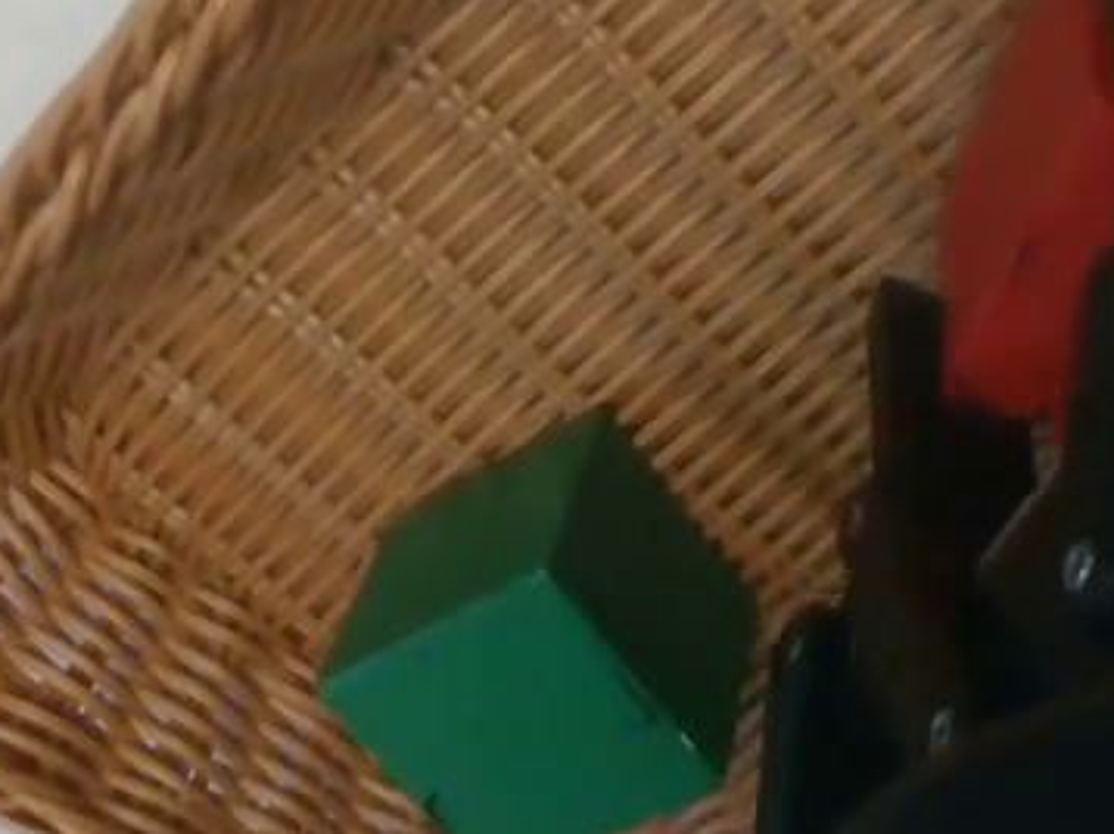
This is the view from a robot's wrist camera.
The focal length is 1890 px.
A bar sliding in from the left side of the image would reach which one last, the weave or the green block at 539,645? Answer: The green block.
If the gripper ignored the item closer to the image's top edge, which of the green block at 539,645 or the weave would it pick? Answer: The green block.
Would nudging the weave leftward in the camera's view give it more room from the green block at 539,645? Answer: Yes.
